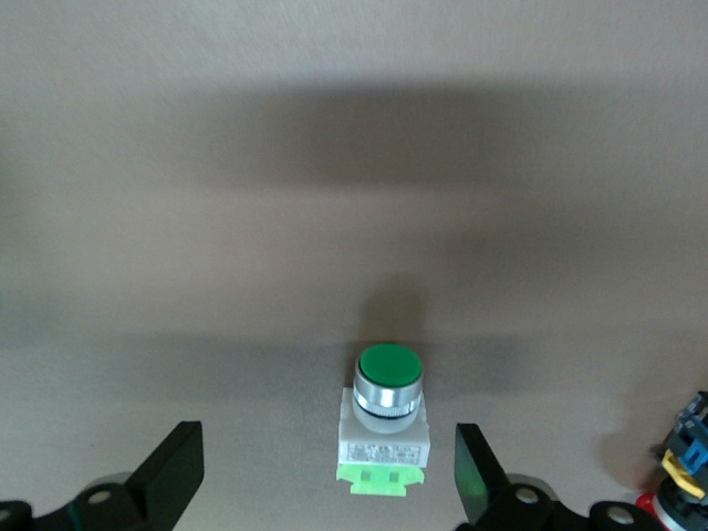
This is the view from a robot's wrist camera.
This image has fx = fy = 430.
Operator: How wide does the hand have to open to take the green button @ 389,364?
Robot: 2.4 centimetres
